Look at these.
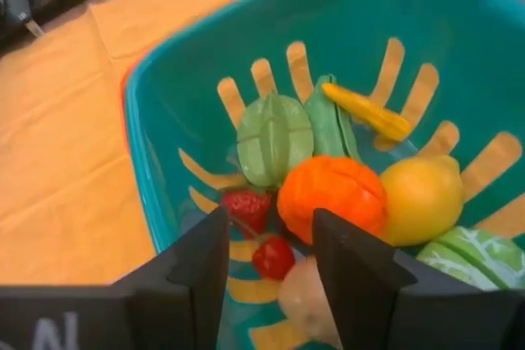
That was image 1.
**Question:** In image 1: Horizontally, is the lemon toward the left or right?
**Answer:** right

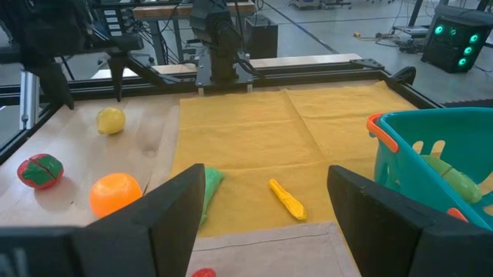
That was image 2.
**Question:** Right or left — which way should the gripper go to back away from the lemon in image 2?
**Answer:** right

